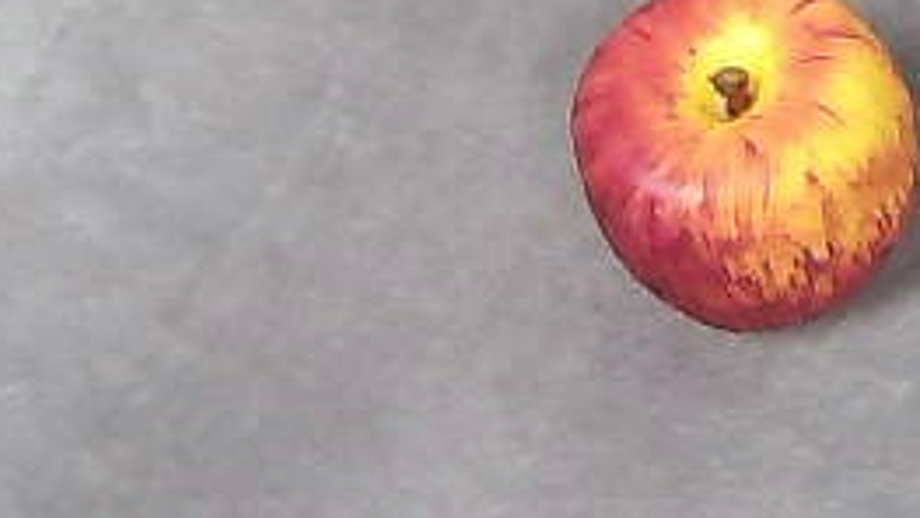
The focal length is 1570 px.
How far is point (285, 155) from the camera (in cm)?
43.7
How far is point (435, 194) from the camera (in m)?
0.414
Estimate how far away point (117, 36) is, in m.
0.479
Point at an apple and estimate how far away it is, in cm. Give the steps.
Position in the image: (746, 148)
Edges: (599, 224), (899, 74)
Size in the image = √((899 − 599)² + (224 − 74)²) = 335 px
True size ≈ 6.6 cm
Depth = focal length × true size / size in the image = 1570 × 6.6 / 335 = 30.9 cm
